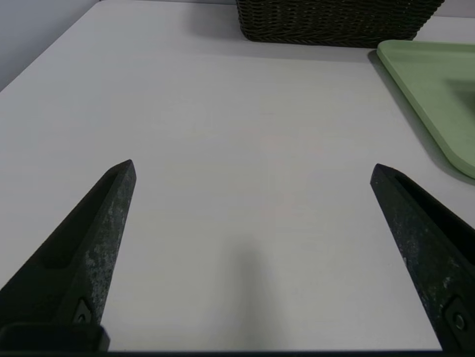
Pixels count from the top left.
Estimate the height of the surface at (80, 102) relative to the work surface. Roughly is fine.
around 0 cm
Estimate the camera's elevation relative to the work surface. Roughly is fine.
around 17 cm
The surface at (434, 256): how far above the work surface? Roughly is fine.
around 10 cm
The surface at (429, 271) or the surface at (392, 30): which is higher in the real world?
the surface at (429, 271)
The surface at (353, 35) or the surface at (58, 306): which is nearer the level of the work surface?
the surface at (353, 35)
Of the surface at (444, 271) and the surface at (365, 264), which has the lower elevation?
the surface at (365, 264)
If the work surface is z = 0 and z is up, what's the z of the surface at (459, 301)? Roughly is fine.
around 10 cm
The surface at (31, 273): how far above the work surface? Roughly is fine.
around 11 cm
